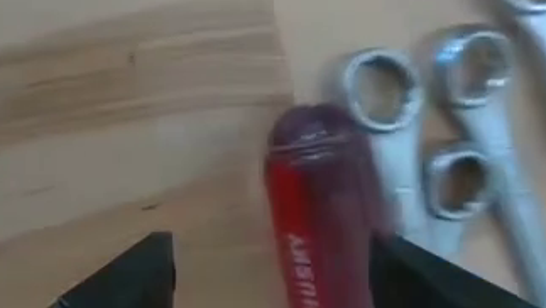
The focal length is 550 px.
- How far is the spot at (x=487, y=21) to the spot at (x=350, y=275) in centimeters?
= 8.4
- Is the spot at (x=71, y=149) set back farther from the camera than the spot at (x=487, y=21)? (yes/no)
= No
- What is the distance between the camera and the spot at (x=535, y=283) in centimeters?
= 17.7
- What's the range from the camera to the spot at (x=426, y=2) in centimeters?
= 15.4
- Now find how far the spot at (x=85, y=117) is from the spot at (x=535, y=283). Answer in centimeters.
= 14.4
- Report the depth value at the spot at (x=413, y=227). Answer in centimeters.
= 15.3
- What is the depth value of the spot at (x=85, y=117) in centimeters?
= 12.9
- In the actual world, the spot at (x=426, y=2) is how far from the spot at (x=413, y=227) in centimeters?
= 6.2
